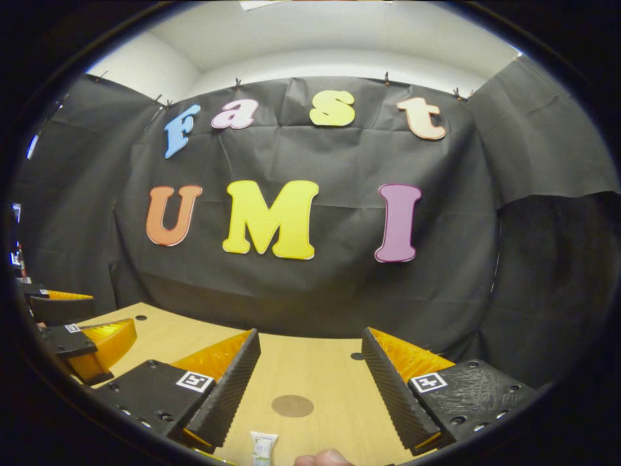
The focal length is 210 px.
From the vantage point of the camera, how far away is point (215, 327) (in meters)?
0.625

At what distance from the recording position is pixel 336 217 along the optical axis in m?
0.695

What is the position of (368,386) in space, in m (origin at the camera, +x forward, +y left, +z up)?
(0.374, -0.146, -0.441)

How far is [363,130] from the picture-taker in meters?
0.747

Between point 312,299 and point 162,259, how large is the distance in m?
0.640

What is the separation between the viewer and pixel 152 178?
0.780m

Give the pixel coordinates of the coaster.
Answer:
(292, 406)

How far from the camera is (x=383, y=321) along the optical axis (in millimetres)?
670

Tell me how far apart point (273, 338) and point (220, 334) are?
184 mm

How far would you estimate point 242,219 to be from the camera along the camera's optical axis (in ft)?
2.382

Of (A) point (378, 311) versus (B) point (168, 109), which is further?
(B) point (168, 109)

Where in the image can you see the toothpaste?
(263, 448)

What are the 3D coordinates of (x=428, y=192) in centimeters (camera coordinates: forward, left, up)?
(66.7, -43.6, 17.4)

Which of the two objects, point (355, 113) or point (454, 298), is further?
point (355, 113)

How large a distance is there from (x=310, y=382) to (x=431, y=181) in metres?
0.840

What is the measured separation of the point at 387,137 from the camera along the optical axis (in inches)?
28.80

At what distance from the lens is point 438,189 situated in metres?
0.667

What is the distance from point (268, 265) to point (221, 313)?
296 mm
